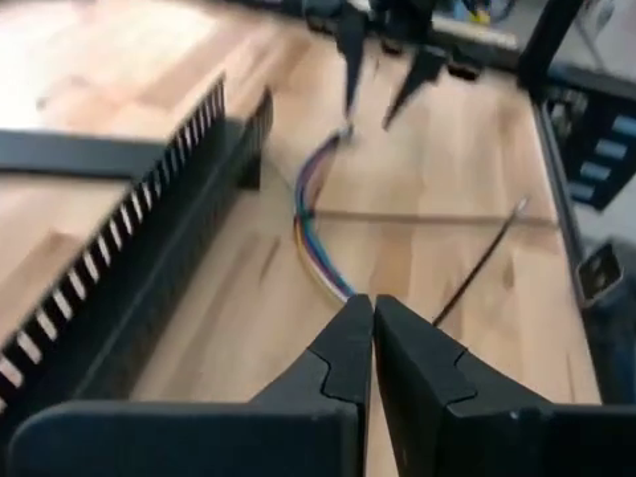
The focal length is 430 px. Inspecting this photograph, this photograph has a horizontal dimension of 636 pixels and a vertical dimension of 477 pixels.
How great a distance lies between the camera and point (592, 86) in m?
0.63

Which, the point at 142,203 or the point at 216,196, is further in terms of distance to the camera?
the point at 216,196

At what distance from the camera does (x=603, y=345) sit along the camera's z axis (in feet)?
1.04

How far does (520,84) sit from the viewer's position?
2.099 ft

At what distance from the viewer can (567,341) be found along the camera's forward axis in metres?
0.32

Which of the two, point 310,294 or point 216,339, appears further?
point 310,294

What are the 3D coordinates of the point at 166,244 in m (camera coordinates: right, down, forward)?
(-0.107, 0.004, 0.307)

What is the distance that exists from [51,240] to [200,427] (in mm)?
335

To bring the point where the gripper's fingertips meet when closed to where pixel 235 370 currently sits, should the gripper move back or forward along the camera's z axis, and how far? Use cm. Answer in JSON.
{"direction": "forward", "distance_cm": 16.0}

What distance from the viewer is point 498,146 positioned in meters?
0.51

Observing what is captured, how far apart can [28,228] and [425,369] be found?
1.124 feet

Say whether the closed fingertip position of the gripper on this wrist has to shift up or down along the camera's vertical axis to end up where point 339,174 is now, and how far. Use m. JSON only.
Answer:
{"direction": "up", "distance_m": 0.083}

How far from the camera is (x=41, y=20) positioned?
0.54 meters

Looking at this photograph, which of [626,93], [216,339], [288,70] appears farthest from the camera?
[626,93]

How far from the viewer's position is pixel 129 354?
0.800 ft

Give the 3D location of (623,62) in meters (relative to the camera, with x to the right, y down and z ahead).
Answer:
(2.216, -1.274, 3.038)

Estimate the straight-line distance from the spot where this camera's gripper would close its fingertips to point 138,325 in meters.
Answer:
0.18

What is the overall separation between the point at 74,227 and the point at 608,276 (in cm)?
40.5

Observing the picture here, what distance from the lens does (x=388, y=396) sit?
0.283 feet

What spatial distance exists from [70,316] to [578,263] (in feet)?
1.31

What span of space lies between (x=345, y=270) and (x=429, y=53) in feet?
0.70

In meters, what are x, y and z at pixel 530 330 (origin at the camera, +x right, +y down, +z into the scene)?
(0.163, 0.070, 0.322)

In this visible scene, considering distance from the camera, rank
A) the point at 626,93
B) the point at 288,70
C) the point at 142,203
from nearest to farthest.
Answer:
the point at 142,203
the point at 288,70
the point at 626,93

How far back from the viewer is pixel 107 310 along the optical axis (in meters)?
0.27

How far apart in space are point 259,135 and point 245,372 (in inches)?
9.08

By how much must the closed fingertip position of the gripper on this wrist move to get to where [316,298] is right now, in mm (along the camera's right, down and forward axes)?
(-14, 24, 205)

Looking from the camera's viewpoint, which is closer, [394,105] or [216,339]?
[216,339]
